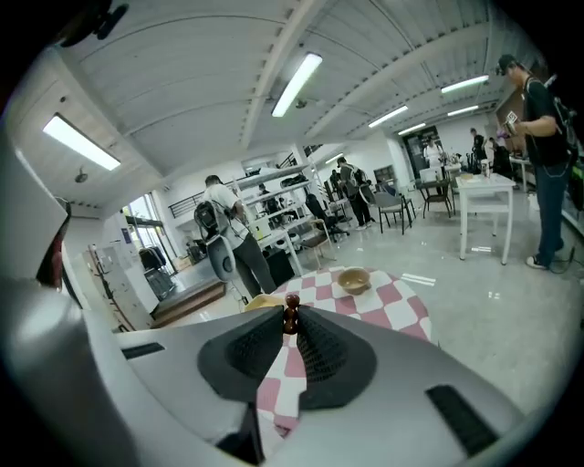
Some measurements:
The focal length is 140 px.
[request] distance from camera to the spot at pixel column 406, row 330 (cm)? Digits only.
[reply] 24.6
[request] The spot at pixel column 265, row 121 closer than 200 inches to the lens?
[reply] Yes
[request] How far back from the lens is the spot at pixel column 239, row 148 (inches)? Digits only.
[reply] 111.7
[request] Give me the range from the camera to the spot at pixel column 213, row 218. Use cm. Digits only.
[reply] 124.5
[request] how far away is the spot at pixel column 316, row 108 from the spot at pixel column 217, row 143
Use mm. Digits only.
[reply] 2239
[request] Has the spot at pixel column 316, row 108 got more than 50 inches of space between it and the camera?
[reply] Yes
